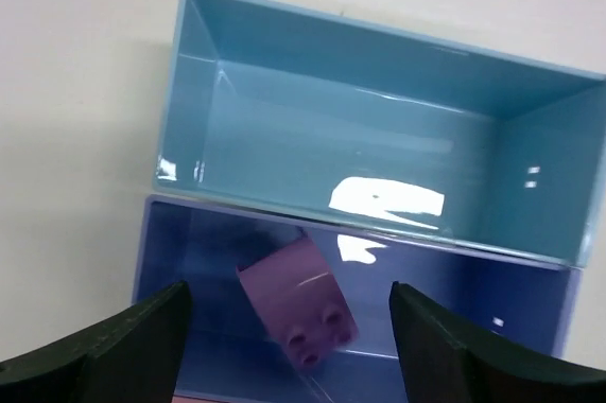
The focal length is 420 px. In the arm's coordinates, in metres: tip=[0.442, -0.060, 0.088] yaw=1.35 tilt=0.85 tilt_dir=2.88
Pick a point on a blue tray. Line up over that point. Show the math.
Blue tray: at (323, 118)
Where the gripper would land: (288, 281)
Gap right in the image ≈ 0.020 m
Gap up in the image ≈ 0.081 m
Image right, in the arm's axes = (cos(yaw), sin(yaw)) = (cos(1.35), sin(1.35)) = (0.219, 0.976)
Image up, in the arm's axes = (-sin(yaw), cos(yaw)) = (-0.976, 0.219)
Move = gap right × image right + gap up × image up = 0.020 × (0.219, 0.976) + 0.081 × (-0.976, 0.219) = (-0.075, 0.037) m
Target = tip + move = (0.442, -0.060) + (-0.075, 0.037) = (0.367, -0.023) m
Distance to move = √((-0.075)² + 0.037²) = 0.084 m
Lined up to begin with (within 0.02 m)? 0.084 ≥ 0.02, so no
